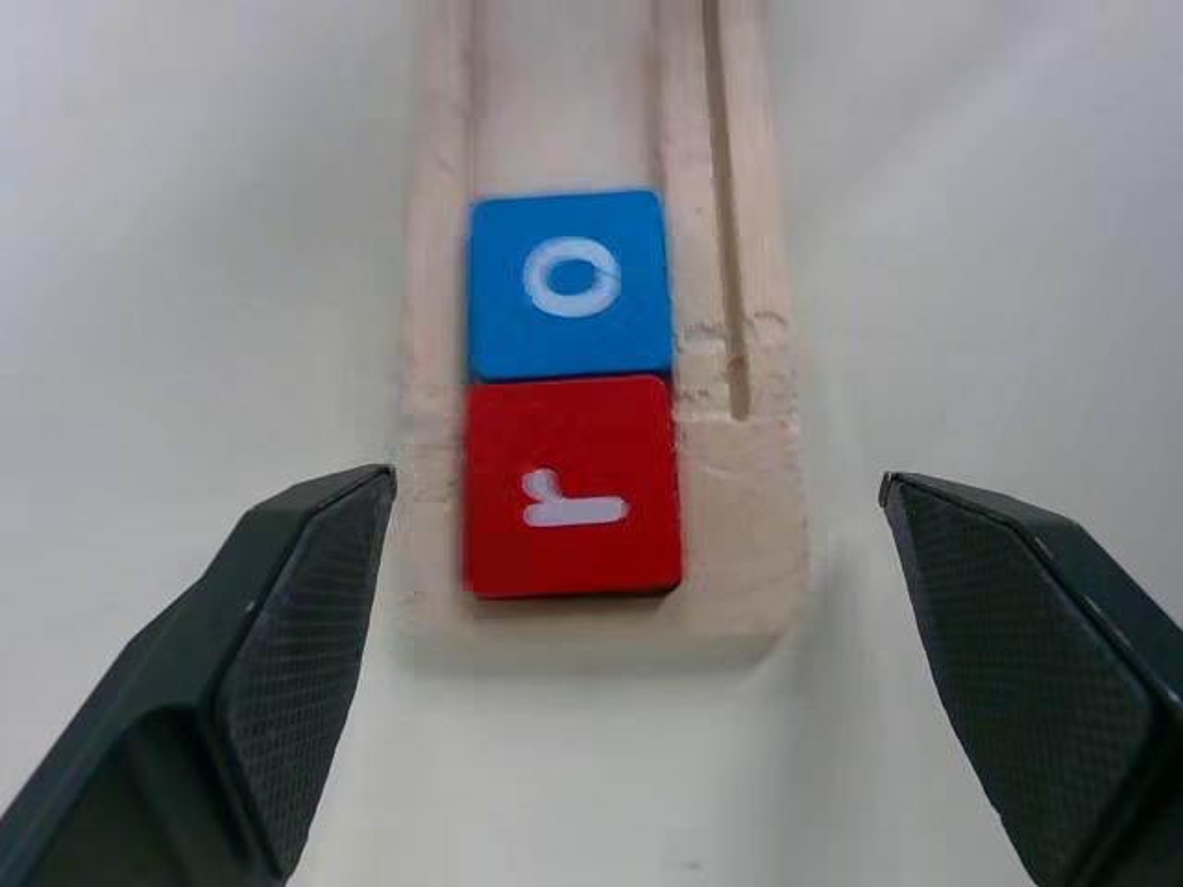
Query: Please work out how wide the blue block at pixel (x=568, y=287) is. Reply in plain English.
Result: Something like 32 millimetres.
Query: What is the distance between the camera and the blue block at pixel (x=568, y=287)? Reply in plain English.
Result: That's 119 millimetres.
